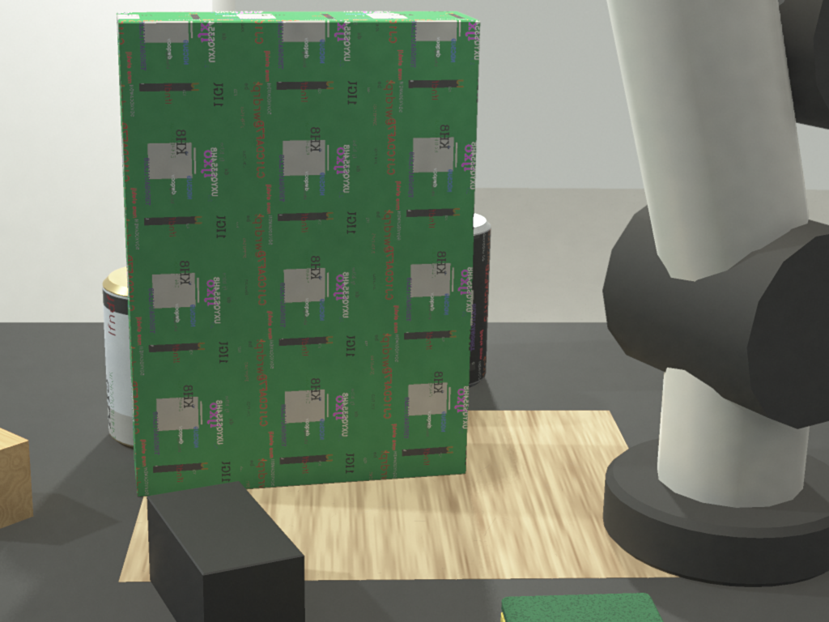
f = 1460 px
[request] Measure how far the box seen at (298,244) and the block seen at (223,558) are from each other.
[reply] 22.5 cm
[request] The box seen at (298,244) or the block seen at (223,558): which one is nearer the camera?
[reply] the block
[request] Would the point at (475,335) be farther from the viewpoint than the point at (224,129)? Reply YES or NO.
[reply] YES
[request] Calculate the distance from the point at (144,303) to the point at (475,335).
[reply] 29.6 cm
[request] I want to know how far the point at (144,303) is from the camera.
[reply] 84.6 cm
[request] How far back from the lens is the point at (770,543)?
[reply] 77.4 cm
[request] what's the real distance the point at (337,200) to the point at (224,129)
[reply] 7.8 cm
